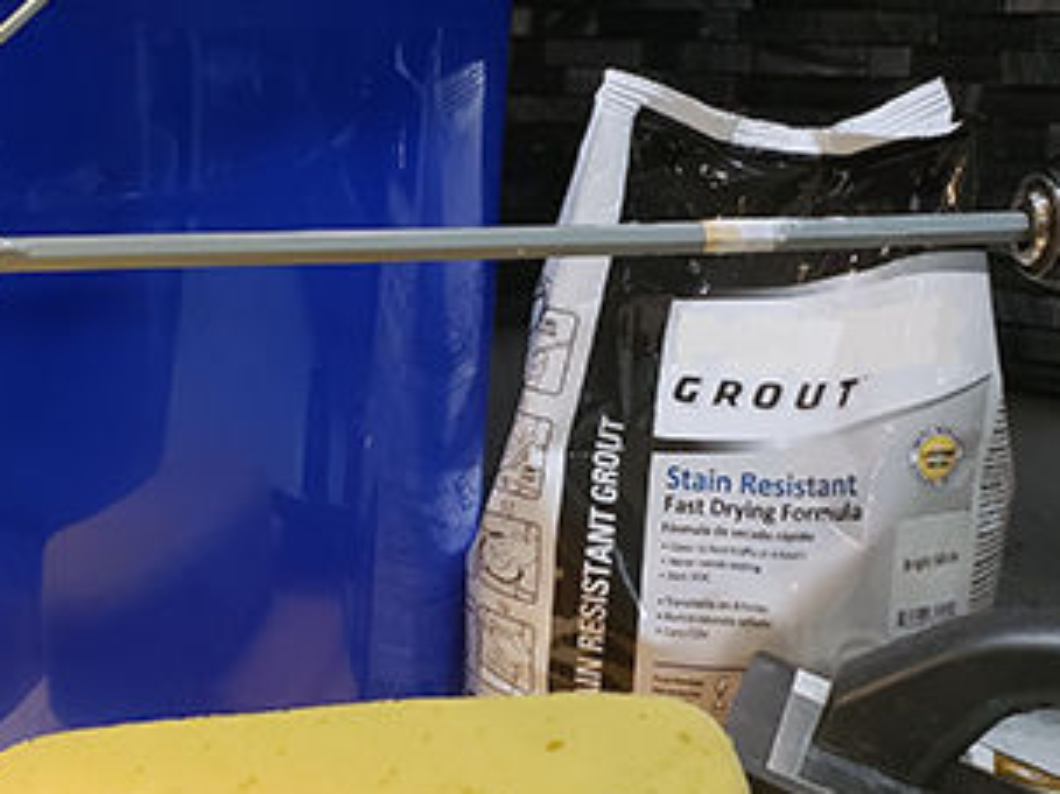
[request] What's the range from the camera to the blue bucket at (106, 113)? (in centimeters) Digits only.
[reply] 70
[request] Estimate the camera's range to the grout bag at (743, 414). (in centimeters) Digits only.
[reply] 79
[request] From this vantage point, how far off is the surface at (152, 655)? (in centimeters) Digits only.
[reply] 76
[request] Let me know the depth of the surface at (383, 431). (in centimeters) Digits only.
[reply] 79
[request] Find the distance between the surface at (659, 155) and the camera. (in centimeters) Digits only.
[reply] 83
